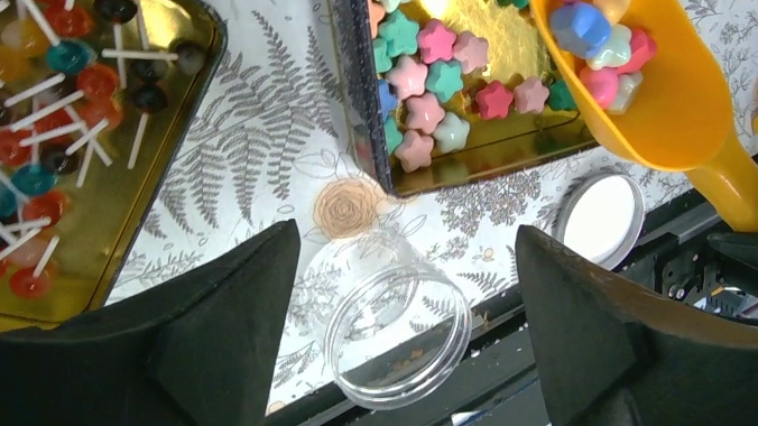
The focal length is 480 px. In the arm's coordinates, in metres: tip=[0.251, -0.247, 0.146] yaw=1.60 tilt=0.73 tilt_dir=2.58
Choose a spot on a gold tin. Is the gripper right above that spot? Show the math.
Gold tin: at (96, 228)
Spot straight below the gripper: (297, 147)
Gap right in the image ≈ -0.099 m
Gap up in the image ≈ -0.028 m
Image right, in the arm's axes = (cos(yaw), sin(yaw)) = (cos(1.60), sin(1.60)) = (-0.029, 1.000)
Image up, in the arm's axes = (-sin(yaw), cos(yaw)) = (-1.000, -0.029)
Move = gap right × image right + gap up × image up = -0.099 × (-0.029, 1.000) + (-0.028) × (-1.000, -0.029) = (0.031, -0.098) m
New position = tip + move = (0.251, -0.247) + (0.031, -0.098) = (0.282, -0.345) m
Length of the move = √(0.031² + (-0.098)²) = 0.103 m
Lined up (within 0.02 m)? 0.103 ≥ 0.02, so no
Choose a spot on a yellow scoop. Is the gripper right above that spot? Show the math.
Yellow scoop: at (672, 135)
Spot straight below the gripper: (297, 147)
Gap right in the image ≈ 0.145 m
Gap up in the image ≈ 0.016 m
Image right, in the arm's axes = (cos(yaw), sin(yaw)) = (cos(1.60), sin(1.60)) = (-0.029, 1.000)
Image up, in the arm's axes = (-sin(yaw), cos(yaw)) = (-1.000, -0.029)
Move = gap right × image right + gap up × image up = 0.145 × (-0.029, 1.000) + 0.016 × (-1.000, -0.029) = (-0.020, 0.145) m
New position = tip + move = (0.251, -0.247) + (-0.020, 0.145) = (0.231, -0.102) m
Length of the move = √((-0.020)² + 0.145²) = 0.146 m
Lined up (within 0.02 m)? 0.146 ≥ 0.02, so no
